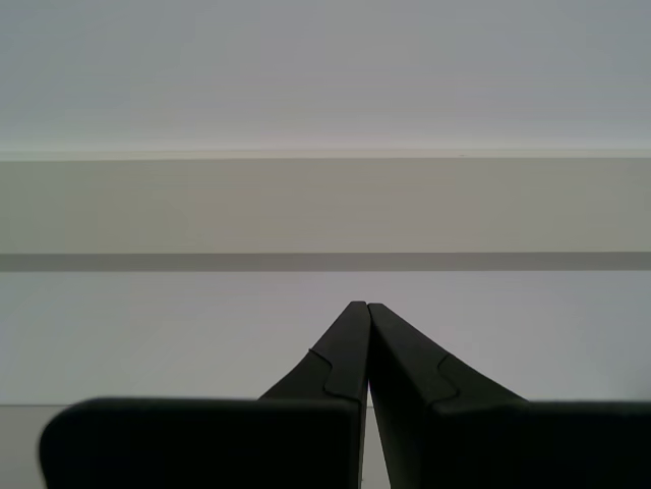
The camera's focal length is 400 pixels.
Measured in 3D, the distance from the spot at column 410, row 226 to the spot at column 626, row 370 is 340 millimetres.
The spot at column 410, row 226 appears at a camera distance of 436 millimetres.
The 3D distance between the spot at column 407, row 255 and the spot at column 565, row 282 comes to 181 millimetres.
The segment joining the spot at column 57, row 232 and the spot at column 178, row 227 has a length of 140 millimetres.
